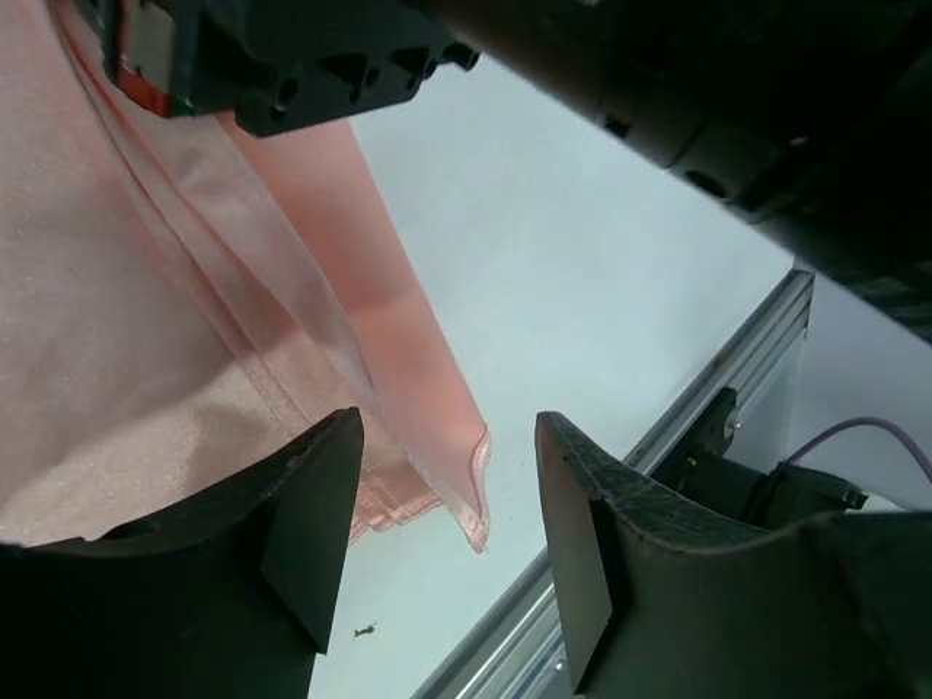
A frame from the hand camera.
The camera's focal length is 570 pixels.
Q: Tell me the sideways offset of the pink cloth at (211, 290) relative to the end effector. Roughly is fine.
A: Left 3 inches.
Q: Tool tip moves 3 inches along its heading. Still short of the pink cloth at (211, 290) afterwards? Yes or no?
A: No.
